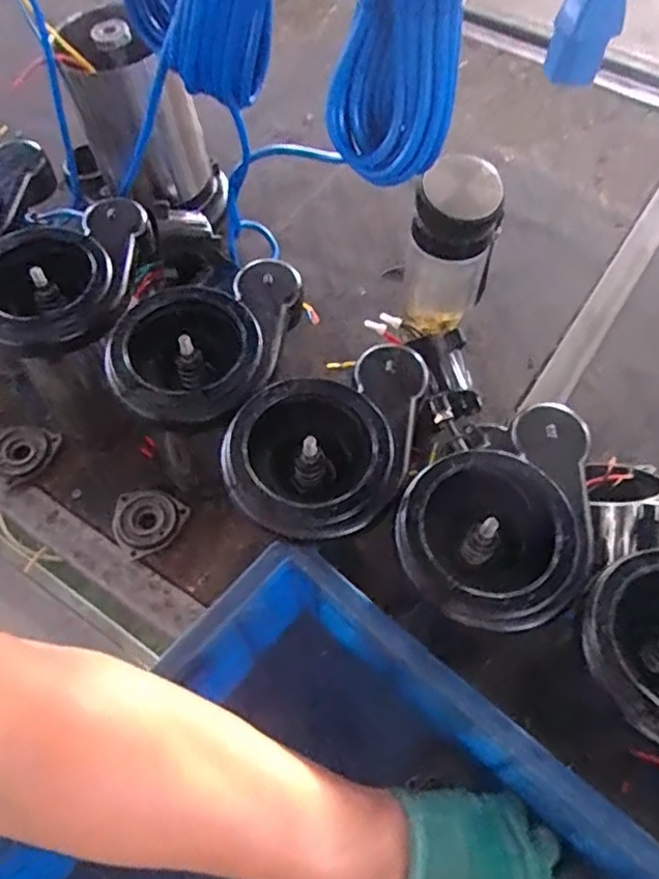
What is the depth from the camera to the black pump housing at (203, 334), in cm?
51.0
